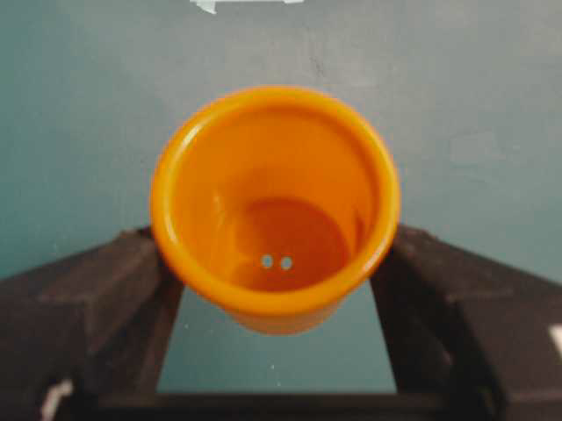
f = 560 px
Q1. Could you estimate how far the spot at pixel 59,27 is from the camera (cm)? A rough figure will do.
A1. 33 centimeters

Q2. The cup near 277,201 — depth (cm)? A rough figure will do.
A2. 16 centimeters

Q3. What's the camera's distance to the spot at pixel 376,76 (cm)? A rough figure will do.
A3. 29 centimeters

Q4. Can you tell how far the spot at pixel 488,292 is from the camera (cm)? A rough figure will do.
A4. 9 centimeters

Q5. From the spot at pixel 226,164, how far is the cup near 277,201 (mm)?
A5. 22 millimeters

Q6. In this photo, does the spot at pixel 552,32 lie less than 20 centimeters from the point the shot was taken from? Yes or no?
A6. no

